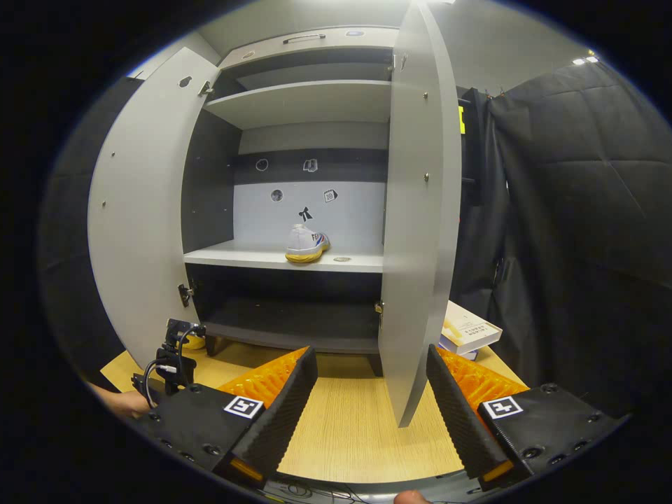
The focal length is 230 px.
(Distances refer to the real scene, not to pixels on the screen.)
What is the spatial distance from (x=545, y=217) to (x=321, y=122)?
0.896m

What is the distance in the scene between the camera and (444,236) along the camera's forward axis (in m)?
0.142

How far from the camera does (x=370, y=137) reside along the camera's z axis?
1.975ft

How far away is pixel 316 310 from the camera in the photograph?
58.9cm

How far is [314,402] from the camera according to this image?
1.199 feet

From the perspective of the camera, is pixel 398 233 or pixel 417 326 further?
pixel 398 233

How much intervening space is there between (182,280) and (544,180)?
1213mm

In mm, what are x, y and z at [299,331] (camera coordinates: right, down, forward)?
(-90, 204, 479)

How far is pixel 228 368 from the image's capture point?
0.455 meters

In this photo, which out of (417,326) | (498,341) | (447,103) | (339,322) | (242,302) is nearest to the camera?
(447,103)

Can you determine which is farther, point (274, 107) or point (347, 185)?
point (347, 185)

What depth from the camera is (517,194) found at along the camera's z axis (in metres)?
0.702

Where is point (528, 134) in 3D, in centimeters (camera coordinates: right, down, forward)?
(77.4, -59.3, 54.5)

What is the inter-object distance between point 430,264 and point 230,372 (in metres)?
0.556

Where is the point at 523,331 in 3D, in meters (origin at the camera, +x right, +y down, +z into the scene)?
(0.792, 0.395, 0.647)

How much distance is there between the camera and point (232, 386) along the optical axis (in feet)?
0.286

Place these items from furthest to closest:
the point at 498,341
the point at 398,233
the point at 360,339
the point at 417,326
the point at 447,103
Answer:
the point at 498,341 → the point at 360,339 → the point at 398,233 → the point at 417,326 → the point at 447,103

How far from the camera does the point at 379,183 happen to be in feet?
2.076

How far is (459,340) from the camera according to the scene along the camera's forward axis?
1.553 feet

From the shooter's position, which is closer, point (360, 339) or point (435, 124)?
point (435, 124)

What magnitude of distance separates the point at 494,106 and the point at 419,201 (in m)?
1.246

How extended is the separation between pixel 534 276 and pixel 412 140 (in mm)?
865

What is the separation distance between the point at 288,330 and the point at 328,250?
238 millimetres
